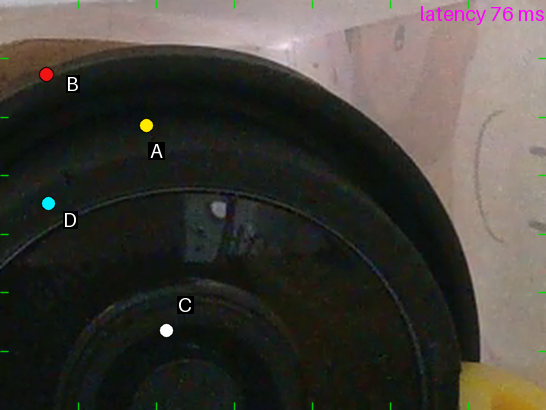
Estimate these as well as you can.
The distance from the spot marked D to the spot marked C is 0.019 m.
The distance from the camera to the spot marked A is 0.085 m.
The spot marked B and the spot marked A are 0.015 m apart.
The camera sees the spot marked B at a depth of 0.088 m.
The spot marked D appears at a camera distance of 0.076 m.
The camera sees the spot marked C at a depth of 0.080 m.
